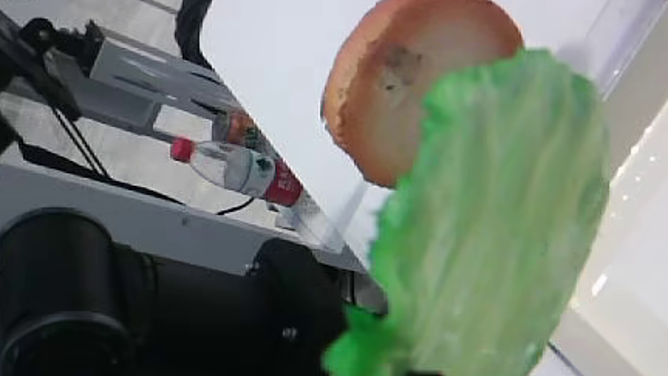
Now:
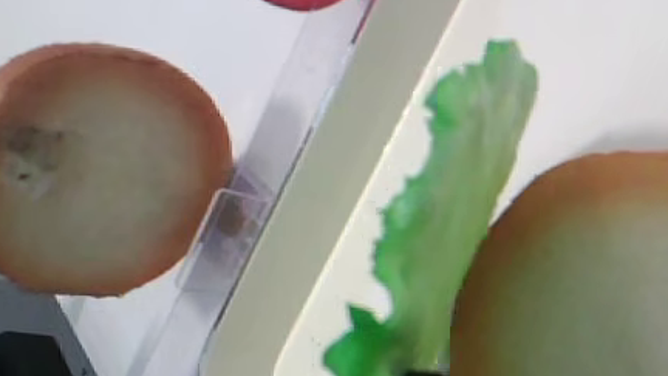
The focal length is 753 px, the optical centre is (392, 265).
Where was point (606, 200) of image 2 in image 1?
out of view
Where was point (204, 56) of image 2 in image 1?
hidden
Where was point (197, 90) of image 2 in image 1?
[512, 27]
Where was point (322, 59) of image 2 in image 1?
[613, 6]
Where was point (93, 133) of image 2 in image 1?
[440, 57]
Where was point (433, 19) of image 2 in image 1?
out of view
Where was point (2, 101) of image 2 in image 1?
[388, 26]
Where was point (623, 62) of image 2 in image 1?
out of view
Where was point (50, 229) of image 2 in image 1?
[397, 131]
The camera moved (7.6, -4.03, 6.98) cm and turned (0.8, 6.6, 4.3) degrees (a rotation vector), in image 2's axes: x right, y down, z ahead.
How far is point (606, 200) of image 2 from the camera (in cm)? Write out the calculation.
Match in image 1: out of view, so can't triangulate
Depth by eye ≈ 17.2 cm
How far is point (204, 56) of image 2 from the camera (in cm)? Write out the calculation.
Match in image 1: hidden, so can't triangulate
Depth by eye ≈ 34.1 cm
